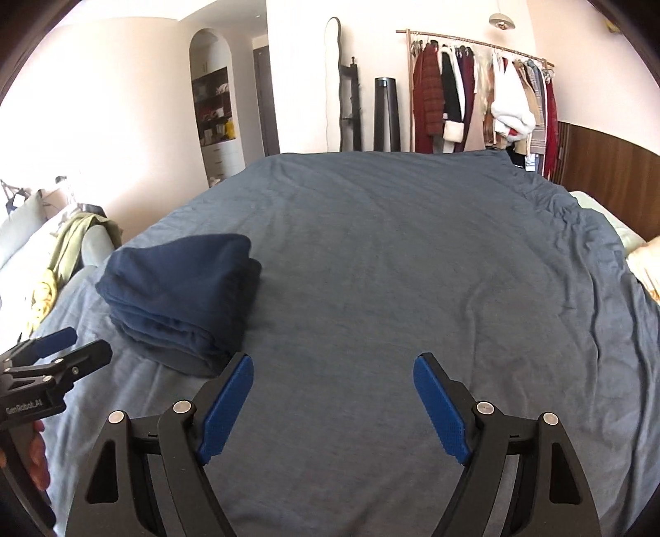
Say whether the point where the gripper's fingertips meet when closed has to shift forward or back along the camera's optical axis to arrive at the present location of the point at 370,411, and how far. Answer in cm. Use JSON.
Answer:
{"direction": "forward", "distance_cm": 9.8}

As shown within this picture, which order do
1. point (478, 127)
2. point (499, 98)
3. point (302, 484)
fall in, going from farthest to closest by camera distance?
point (478, 127) > point (499, 98) > point (302, 484)

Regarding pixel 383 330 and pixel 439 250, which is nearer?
pixel 383 330

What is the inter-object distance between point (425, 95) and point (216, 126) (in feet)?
10.722

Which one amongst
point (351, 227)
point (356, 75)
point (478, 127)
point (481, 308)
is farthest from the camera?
point (356, 75)

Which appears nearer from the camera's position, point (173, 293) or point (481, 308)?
point (173, 293)

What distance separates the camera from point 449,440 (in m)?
0.068

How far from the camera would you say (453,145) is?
1.230 metres

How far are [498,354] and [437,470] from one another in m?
0.168

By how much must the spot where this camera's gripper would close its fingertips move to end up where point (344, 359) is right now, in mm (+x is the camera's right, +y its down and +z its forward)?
(13, 46, 152)

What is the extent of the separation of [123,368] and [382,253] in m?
0.470

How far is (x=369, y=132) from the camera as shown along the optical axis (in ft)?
5.238

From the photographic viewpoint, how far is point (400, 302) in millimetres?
347

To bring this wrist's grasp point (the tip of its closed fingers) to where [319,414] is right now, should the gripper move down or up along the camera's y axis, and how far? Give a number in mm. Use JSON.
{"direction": "down", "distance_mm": 89}

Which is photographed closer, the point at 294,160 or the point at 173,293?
the point at 173,293

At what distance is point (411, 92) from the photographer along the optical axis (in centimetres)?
123.0

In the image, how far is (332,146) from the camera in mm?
1686

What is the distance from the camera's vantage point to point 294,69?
4.630ft

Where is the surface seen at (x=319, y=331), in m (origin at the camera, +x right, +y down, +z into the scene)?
(-0.015, 0.056, 0.316)

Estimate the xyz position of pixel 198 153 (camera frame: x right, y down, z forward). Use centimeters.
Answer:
(-139.6, -139.1, 214.2)

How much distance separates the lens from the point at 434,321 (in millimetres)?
315

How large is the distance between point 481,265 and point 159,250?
541 millimetres

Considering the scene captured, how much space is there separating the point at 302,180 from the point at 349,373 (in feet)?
2.648

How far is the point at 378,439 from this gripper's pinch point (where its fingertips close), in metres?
0.132

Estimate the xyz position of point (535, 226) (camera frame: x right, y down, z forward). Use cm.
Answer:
(56.7, -16.7, 52.8)

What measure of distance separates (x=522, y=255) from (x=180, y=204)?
104.04 inches

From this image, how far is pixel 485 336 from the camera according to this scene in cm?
28.6
